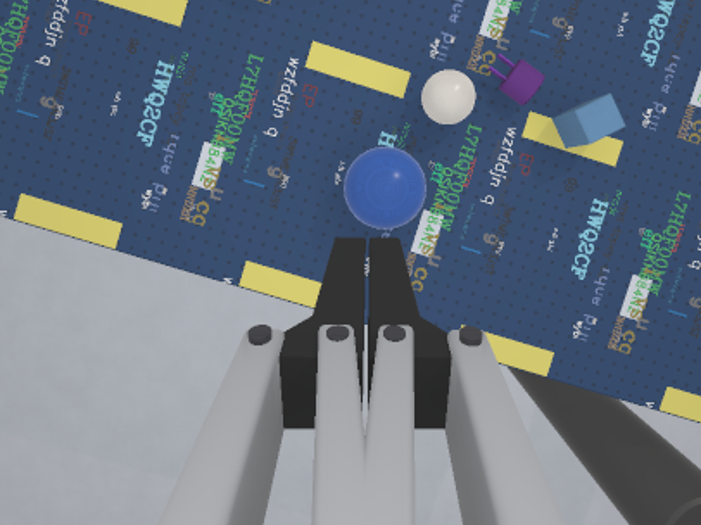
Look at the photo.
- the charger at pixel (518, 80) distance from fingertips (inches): 10.8
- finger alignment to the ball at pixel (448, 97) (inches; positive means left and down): -2.4, -1.0
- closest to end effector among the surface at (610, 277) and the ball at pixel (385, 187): ball at pixel (385, 187)
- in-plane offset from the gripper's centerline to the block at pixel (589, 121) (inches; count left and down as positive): -6.6, -0.3
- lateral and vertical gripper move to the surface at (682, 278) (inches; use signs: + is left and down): -10.9, 5.2
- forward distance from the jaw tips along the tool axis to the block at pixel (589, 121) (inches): 8.4
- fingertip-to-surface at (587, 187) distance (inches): 12.2
